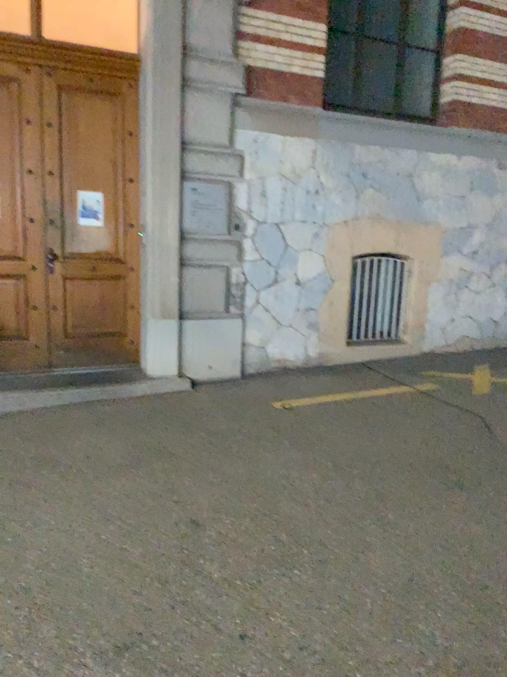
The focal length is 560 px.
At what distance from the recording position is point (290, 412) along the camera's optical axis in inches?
184

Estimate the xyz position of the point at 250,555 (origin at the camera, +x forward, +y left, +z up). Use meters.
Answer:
(2.70, 0.01, -1.08)

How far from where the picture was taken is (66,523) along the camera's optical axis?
2.95m

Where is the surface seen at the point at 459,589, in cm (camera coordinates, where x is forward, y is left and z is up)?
(249, -92, -115)

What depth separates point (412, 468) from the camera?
3.68 m

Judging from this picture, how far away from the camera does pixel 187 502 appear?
10.5 ft

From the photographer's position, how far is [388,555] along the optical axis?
272 centimetres

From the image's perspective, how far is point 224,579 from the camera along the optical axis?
8.26 ft

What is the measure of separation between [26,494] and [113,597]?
1138 mm

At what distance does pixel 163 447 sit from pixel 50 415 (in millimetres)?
1191

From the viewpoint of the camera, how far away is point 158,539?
9.24 ft

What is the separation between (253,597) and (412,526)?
3.40 feet

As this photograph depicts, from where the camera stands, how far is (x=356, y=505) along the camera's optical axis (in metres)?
3.19

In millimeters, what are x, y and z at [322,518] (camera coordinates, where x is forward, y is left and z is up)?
(3045, -379, -1016)

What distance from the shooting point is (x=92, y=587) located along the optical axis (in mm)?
2447

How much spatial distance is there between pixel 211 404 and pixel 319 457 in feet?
4.27
